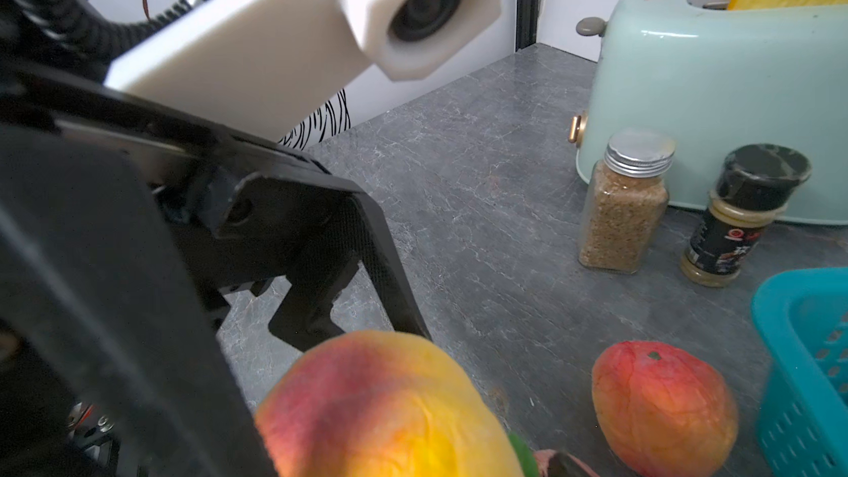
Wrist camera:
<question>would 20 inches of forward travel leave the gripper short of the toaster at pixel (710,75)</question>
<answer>no</answer>
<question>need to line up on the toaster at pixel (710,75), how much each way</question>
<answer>9.2 inches to the right and 3.1 inches up should do it.</answer>
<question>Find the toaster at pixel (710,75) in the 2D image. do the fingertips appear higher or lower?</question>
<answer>In the 2D image, the fingertips appear lower than the toaster at pixel (710,75).</answer>
